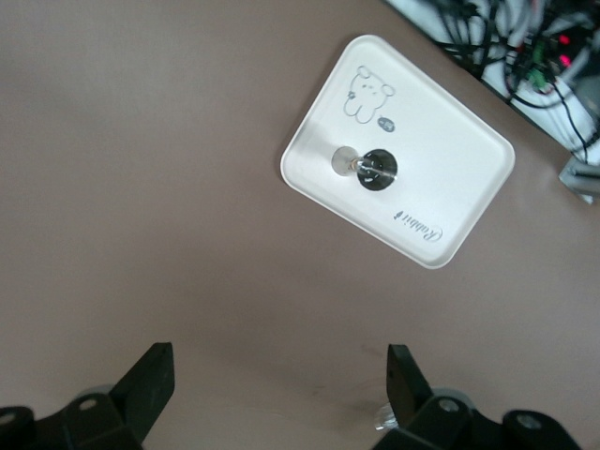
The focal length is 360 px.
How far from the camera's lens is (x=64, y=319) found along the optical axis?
19.36 inches

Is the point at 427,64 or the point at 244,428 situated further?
the point at 244,428

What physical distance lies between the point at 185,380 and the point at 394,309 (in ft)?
1.124

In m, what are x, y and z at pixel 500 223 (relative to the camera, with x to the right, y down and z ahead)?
(0.315, -0.009, 0.577)

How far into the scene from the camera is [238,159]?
47.9 cm

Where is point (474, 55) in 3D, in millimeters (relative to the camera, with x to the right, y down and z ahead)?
(237, -239, 497)

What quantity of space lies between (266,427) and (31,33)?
0.629 metres

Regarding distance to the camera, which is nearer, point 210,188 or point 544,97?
point 210,188

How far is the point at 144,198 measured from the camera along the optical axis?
0.470 metres

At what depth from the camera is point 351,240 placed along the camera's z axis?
539 millimetres

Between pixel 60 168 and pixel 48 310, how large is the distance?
19.5cm

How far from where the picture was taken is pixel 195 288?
1.687 feet

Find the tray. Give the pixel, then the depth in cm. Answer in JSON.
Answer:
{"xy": [424, 150], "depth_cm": 52.0}

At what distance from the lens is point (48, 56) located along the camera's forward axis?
411 mm

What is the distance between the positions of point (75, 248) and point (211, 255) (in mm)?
174

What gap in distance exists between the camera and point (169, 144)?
1.504 feet

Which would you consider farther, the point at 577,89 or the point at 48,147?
the point at 577,89

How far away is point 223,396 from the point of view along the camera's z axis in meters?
0.569
